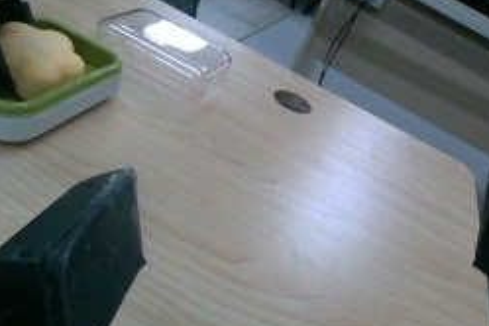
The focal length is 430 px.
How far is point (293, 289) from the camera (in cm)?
28.5
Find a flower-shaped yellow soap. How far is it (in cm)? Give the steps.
Location: (46, 65)
Opposite edges: (9, 65), (68, 38)
Span in pixels = √((68 − 9)² + (65 − 38)²) = 65 px
Physical span ≈ 4.7 cm
Depth = focal length × physical span ÷ span in pixels = 430 × 4.7 ÷ 65 = 31.1 cm
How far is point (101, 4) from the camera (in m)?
0.520
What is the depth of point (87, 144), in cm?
32.3
